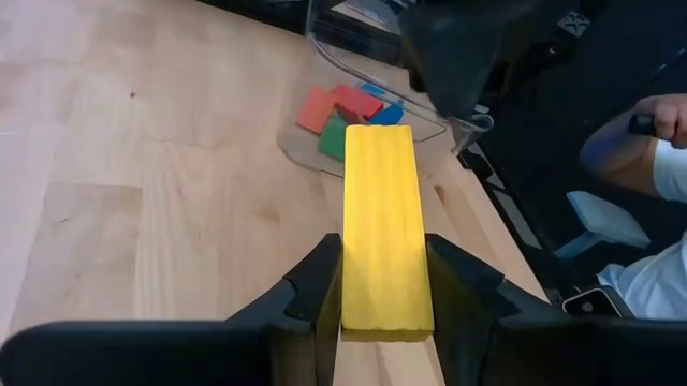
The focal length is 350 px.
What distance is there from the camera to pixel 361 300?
0.090m

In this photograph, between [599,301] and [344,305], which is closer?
[344,305]

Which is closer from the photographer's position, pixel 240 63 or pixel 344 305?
pixel 344 305

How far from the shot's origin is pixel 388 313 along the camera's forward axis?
8.9cm

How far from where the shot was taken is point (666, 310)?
52.9 centimetres

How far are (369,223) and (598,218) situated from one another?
64.8 centimetres

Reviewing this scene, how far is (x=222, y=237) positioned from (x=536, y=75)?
0.666 meters

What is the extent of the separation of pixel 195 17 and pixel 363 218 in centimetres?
39.2

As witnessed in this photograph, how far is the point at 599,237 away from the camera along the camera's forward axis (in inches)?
23.61

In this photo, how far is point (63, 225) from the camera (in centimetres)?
19.4

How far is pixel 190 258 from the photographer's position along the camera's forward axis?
0.216 meters

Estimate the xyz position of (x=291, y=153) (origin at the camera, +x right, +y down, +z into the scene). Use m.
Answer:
(-0.050, -0.039, 0.318)

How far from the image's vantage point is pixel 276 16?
45.3 cm

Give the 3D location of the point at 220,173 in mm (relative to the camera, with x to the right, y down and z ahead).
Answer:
(-97, -18, 269)

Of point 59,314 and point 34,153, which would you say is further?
point 34,153

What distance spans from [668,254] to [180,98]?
2.443ft

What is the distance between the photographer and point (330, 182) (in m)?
0.318

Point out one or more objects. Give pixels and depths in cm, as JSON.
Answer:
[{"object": "long yellow block", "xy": [383, 224], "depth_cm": 10.1}]
